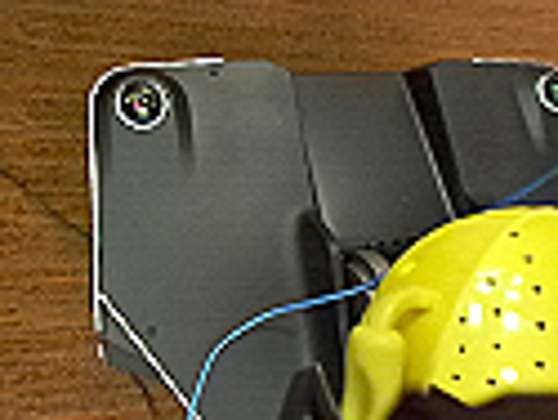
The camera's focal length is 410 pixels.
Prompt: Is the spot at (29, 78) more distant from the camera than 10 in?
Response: yep

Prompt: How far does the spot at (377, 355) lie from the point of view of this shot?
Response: 5.0 in

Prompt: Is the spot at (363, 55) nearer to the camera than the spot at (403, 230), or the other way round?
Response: the spot at (403, 230)

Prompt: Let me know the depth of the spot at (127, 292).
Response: 15.0 in

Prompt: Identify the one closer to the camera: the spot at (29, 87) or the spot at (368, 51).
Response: the spot at (29, 87)

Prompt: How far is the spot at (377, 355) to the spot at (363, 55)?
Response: 30.0 in

